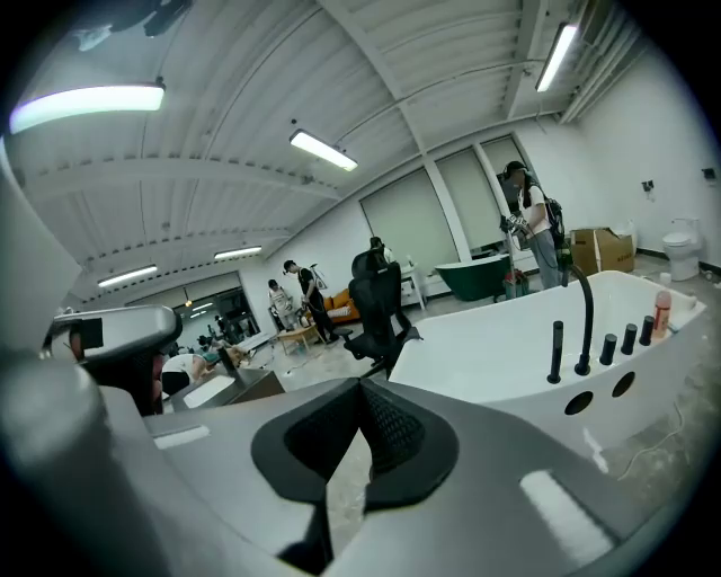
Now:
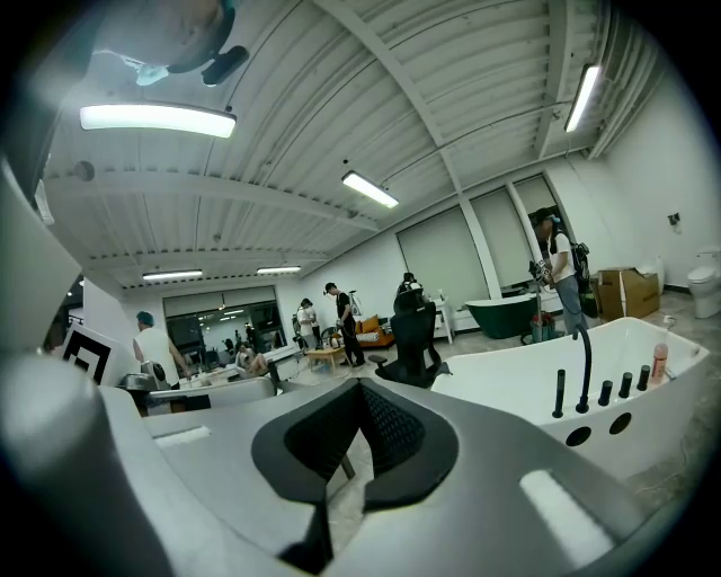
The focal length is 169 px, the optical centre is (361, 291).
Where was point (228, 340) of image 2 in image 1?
[201, 337]
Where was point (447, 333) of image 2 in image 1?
[419, 299]
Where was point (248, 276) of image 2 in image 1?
[208, 265]
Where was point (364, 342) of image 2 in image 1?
[336, 317]
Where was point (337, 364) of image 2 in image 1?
[310, 344]
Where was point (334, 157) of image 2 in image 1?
[280, 117]
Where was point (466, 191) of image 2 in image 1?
[431, 151]
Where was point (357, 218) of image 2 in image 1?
[314, 185]
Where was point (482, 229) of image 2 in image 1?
[449, 191]
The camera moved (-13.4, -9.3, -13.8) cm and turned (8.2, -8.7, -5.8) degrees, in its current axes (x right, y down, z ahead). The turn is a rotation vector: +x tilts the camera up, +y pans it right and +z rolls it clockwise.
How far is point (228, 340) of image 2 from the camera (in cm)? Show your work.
In image 1: (201, 337)
Lens distortion: too large to triangulate
Depth ≈ 394.8 cm
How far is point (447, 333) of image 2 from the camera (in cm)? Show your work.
In image 1: (419, 299)
Lens distortion: small
Without the rotation = (419, 299) rotated by (-8.2, 8.7, 5.8) degrees = (449, 333)
Disparity in x = 449 − 447 = 2 px, too small to triangulate
Depth ≈ 281.5 cm
